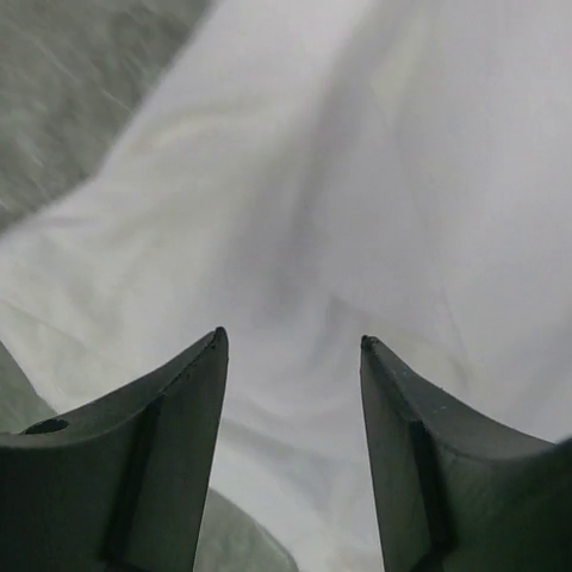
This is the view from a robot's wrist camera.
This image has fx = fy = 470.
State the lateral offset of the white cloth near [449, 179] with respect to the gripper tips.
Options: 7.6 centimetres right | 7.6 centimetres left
7.6 centimetres right

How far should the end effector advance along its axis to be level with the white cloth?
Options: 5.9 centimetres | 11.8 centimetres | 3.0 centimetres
11.8 centimetres

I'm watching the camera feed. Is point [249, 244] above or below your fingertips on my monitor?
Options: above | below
above

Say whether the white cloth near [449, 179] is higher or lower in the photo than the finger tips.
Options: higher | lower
higher

